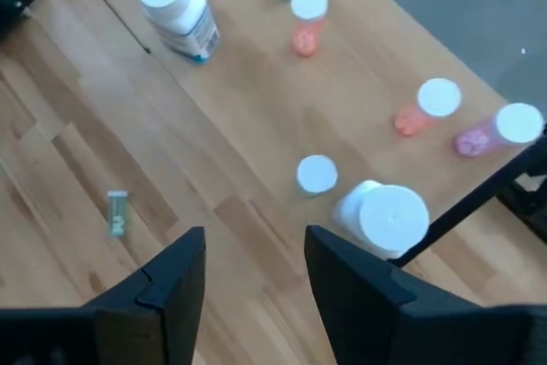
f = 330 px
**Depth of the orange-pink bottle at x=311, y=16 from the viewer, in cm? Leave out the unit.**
24

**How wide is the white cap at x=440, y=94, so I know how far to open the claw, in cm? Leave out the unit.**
3

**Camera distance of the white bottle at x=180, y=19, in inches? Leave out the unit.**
10

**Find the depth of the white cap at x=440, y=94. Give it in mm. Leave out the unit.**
219

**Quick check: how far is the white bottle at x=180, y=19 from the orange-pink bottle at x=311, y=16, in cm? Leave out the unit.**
10

